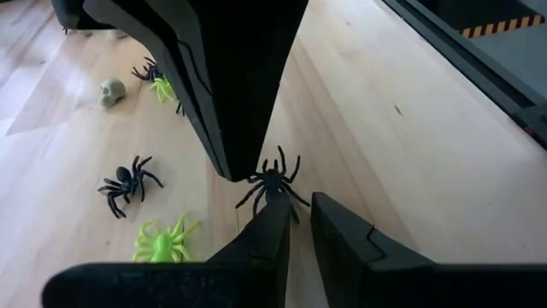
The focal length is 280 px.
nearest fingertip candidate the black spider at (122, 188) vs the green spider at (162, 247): The green spider
